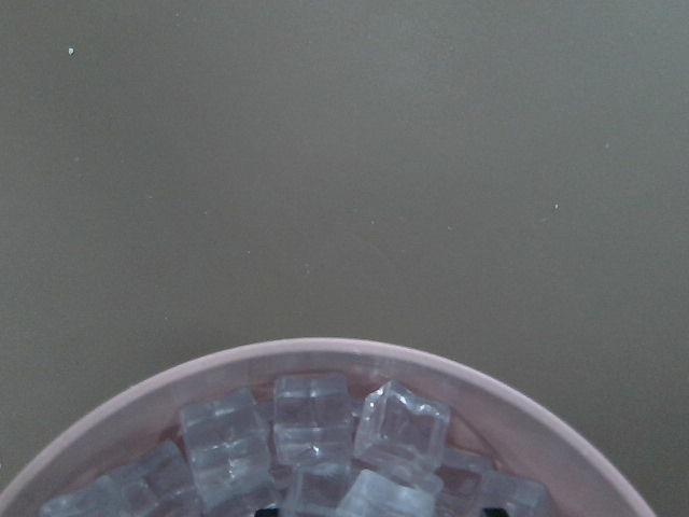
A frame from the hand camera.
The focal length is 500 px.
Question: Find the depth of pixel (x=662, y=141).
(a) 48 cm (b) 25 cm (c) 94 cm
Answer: b

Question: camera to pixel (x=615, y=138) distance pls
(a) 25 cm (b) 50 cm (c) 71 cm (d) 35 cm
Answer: a

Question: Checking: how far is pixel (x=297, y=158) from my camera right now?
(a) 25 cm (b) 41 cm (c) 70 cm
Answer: a

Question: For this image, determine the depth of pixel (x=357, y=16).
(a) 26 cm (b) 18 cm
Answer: a

